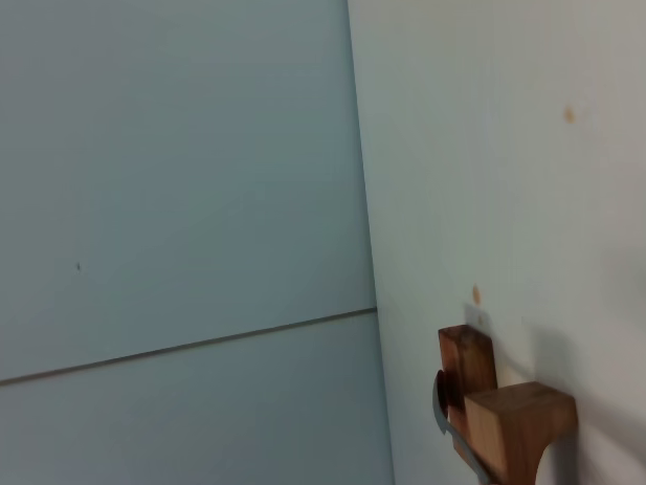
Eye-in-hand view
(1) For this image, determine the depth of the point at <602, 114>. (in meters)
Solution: 0.180 meters
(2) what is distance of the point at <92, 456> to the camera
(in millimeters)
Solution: 489 millimeters
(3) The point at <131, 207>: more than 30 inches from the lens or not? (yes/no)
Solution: no
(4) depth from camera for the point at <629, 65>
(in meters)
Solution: 0.165 meters
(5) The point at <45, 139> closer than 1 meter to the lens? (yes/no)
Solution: yes
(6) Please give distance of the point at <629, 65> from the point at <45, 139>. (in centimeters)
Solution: 39.6 centimeters
